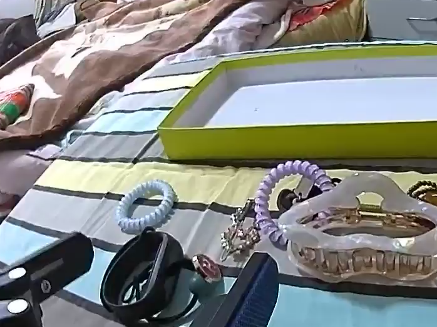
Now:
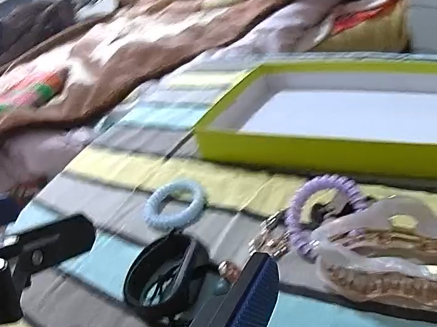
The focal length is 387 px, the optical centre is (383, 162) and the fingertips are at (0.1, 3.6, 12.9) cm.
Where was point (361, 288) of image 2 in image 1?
[334, 269]
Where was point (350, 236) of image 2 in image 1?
[319, 218]
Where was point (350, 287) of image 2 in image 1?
[323, 268]
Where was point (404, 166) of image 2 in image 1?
[368, 147]
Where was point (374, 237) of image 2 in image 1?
[342, 217]
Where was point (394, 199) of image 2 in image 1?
[360, 178]
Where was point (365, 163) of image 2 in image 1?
[329, 148]
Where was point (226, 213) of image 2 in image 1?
[196, 209]
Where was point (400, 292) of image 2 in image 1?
[373, 270]
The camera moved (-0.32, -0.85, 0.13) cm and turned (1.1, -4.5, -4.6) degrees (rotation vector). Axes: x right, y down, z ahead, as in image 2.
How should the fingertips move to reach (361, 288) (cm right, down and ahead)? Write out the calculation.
Same point in image 1: (334, 269)
Lens distortion: too large to triangulate
Depth by eye ≈ 19.7 cm
Right of the camera ≈ -1.1 cm
Down from the camera ≈ 6.7 cm
Offset = (right, down, depth) - fingertips = (-1.1, 6.7, 19.7) - (0.1, 3.6, 12.9) = (-1.2, 3.1, 6.8) cm
Between the fingers? no
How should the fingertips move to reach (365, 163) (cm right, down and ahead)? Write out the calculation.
Same point in image 1: (329, 148)
Lens distortion: small
Without the rotation = (329, 148) rotated by (-1.1, 4.5, 4.6) degrees = (361, 152)
Disparity in y = 152 - 163 = -11 px
Pixels from centre = 152 - 162 = -10 px
Depth = (focal length × move down - pixels from centre × move ahead) / disparity = (387 × (-0.85) - (-10) × 0.13) / (-11) = (-328.95 - (-1.3)) / (-11) = -327.65 / (-11) = 29.8 cm
Right of the camera = (x - centre x) × depth / focal length = (365 - 383) × 29.8 / 387 = -1.4 cm
Down from the camera = (y - centre y) × depth / focal length = (163 - 162) × 29.8 / 387 = 0.1 cm
Offset = (right, down, depth) - fingertips = (-1.4, 0.1, 29.8) - (0.1, 3.6, 12.9) = (-1.5, -3.5, 16.9) cm
Between the fingers? no
